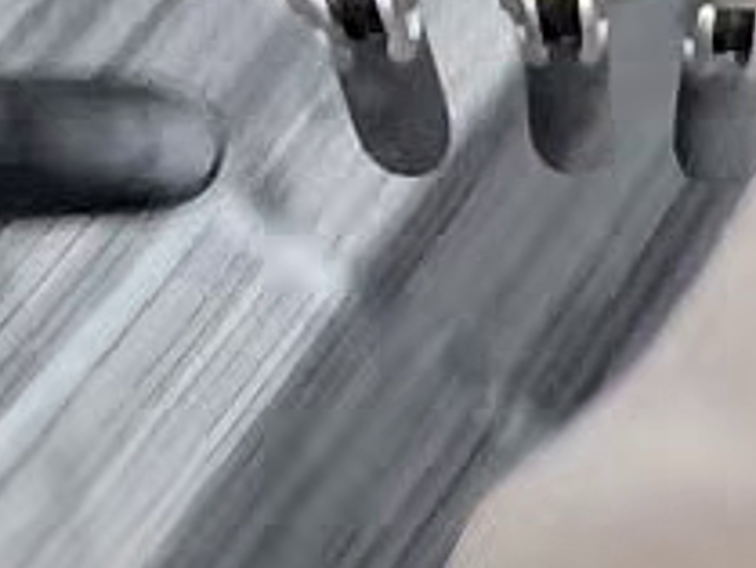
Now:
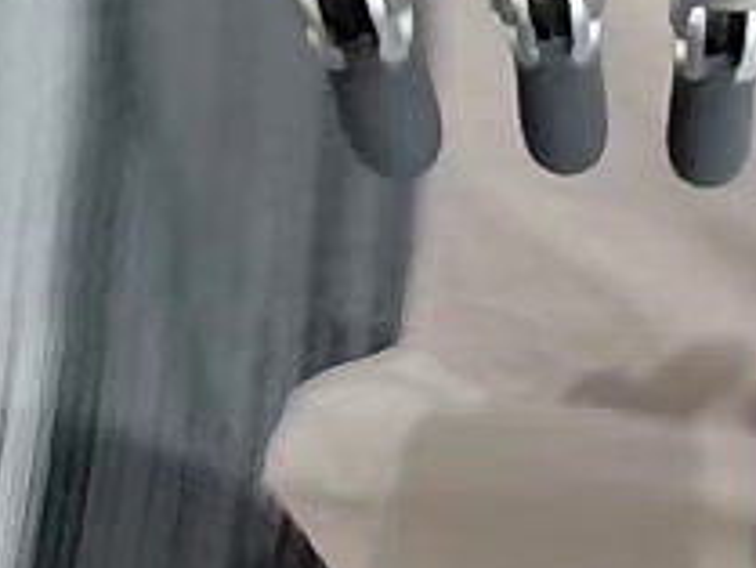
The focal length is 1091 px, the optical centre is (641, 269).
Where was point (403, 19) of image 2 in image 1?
on the gripper
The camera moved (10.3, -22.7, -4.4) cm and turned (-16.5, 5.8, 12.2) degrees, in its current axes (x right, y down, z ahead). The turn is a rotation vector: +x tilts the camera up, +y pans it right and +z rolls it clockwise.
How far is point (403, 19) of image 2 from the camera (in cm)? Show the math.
In image 1: it moves with the camera, so can't triangulate
Depth ≈ 14.8 cm
